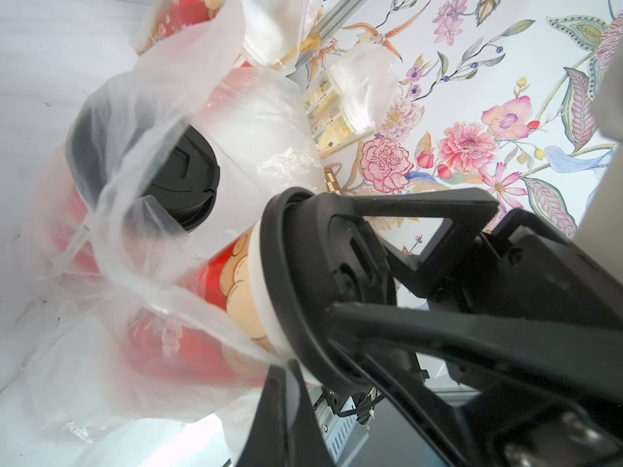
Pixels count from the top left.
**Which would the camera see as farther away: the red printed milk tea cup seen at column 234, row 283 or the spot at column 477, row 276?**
The spot at column 477, row 276.

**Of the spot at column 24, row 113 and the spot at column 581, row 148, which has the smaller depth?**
The spot at column 24, row 113.

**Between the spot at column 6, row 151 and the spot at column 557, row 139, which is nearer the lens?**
The spot at column 6, row 151.

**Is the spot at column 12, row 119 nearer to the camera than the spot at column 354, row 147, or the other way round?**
The spot at column 12, row 119.

